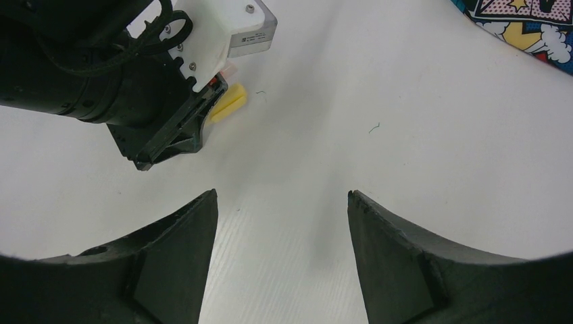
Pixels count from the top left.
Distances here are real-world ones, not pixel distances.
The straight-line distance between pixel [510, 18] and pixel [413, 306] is 0.386 m.
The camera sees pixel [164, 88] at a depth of 0.207 m.
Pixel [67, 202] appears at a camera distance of 0.316 m.
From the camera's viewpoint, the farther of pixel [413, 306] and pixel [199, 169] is pixel [199, 169].
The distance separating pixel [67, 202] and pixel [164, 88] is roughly 0.210 m.
